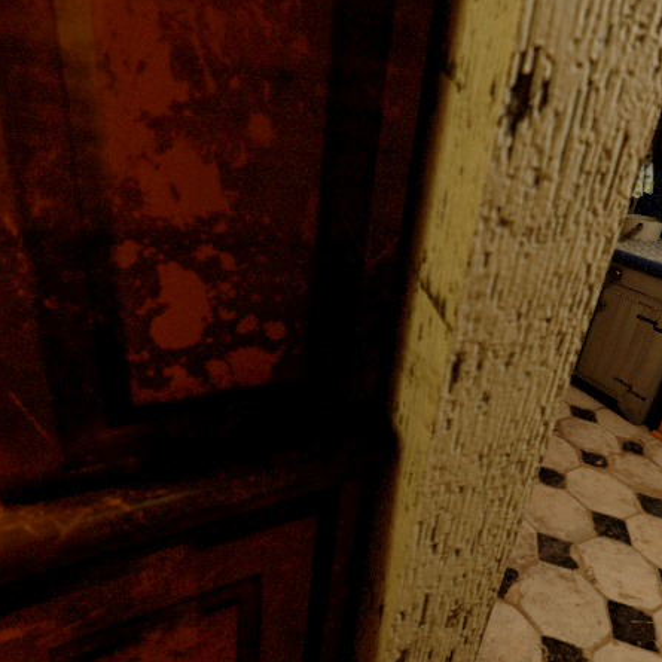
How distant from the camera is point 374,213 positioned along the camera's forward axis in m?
0.49

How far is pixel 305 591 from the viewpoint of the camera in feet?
2.31

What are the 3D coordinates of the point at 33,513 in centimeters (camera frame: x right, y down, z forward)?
(-27, 17, 46)

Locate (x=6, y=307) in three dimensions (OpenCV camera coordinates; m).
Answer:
(-0.25, -0.02, 0.39)

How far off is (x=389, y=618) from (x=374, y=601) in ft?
0.14

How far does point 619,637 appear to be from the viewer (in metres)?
1.37

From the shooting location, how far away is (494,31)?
388 millimetres

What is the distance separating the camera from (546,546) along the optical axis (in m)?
1.65

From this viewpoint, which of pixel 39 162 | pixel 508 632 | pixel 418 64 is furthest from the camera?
pixel 508 632

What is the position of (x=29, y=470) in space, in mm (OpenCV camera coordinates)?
(-276, 128, 457)

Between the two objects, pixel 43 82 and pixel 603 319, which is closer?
pixel 43 82

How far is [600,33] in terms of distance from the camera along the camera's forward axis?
40cm

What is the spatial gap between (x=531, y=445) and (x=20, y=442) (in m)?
0.60

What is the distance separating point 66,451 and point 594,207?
588 millimetres

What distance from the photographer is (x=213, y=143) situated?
40 centimetres

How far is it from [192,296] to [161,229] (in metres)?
0.07

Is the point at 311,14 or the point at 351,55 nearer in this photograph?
the point at 311,14

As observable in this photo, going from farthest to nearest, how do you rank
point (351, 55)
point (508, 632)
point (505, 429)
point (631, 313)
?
point (631, 313) → point (508, 632) → point (505, 429) → point (351, 55)

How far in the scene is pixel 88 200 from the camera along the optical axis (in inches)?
15.0

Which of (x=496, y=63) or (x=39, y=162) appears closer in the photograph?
(x=39, y=162)

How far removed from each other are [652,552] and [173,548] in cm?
180

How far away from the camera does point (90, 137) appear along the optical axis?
362mm

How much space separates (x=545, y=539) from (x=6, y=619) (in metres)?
1.66
